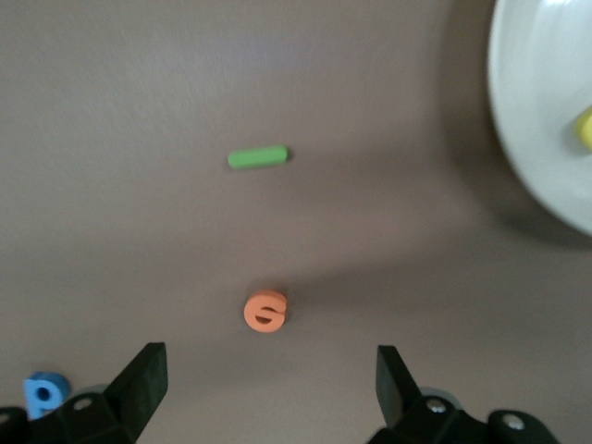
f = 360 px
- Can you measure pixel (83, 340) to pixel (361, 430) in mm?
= 201
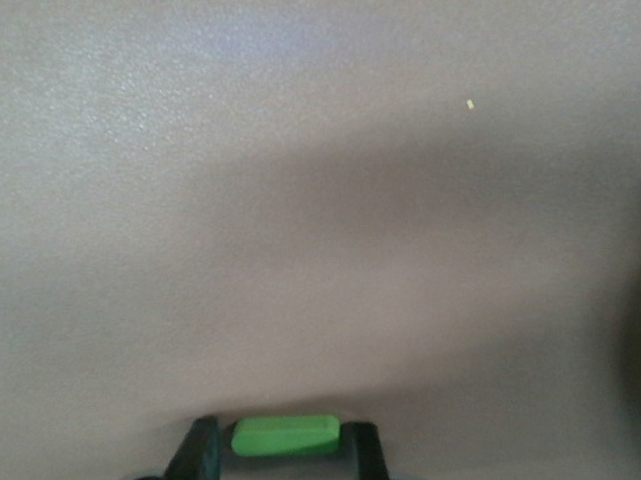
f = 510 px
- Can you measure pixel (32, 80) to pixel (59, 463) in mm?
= 118
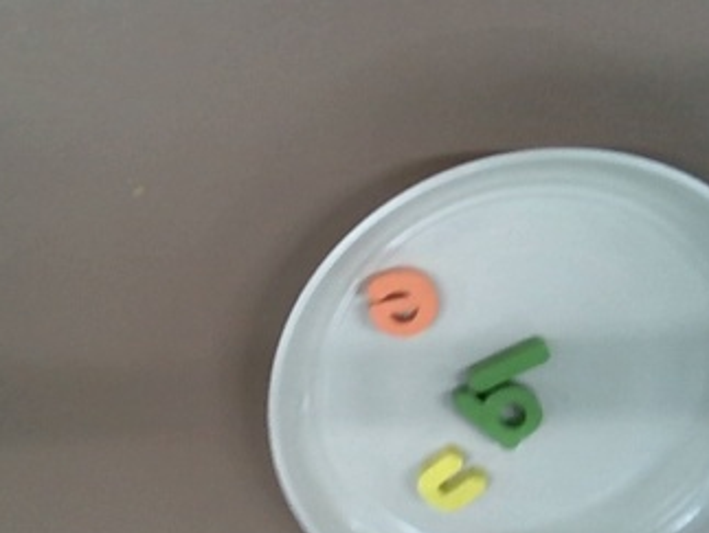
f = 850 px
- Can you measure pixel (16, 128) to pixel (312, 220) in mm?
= 110
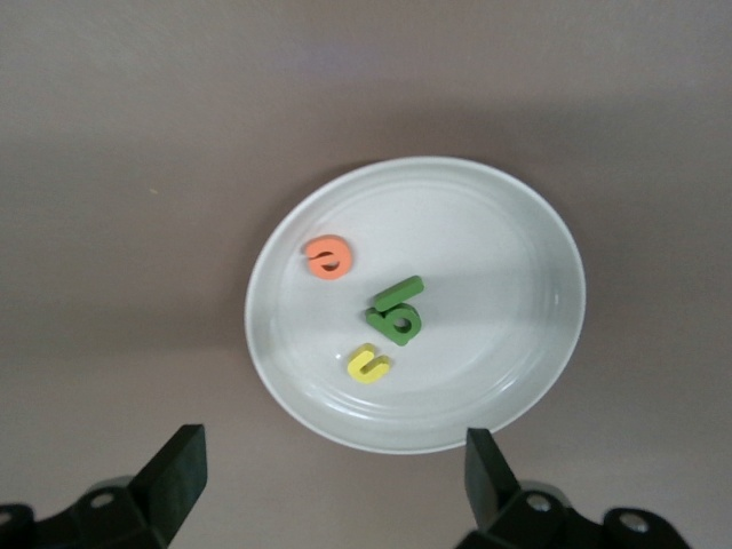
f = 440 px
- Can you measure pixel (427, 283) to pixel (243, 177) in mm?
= 123
